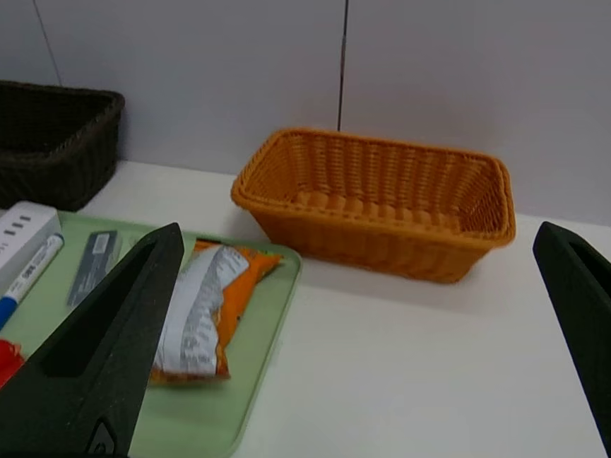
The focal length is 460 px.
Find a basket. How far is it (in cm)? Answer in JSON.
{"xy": [393, 207], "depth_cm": 61.2}
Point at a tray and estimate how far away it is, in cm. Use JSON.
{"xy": [192, 419], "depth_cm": 36.9}
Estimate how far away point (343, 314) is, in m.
0.471
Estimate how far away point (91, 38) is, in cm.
59.1
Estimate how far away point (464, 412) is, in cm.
38.5
